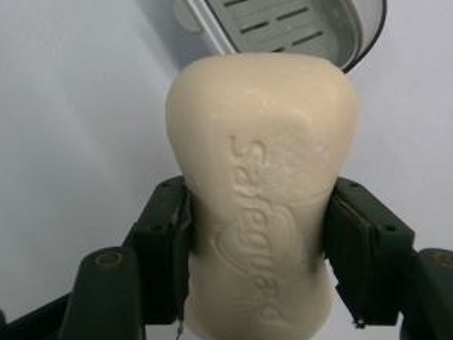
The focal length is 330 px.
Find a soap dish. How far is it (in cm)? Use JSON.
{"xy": [329, 29], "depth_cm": 21.4}
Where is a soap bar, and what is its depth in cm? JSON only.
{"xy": [262, 107], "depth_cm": 7.5}
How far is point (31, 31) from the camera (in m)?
0.195
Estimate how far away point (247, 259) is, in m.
0.087
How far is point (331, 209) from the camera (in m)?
0.089
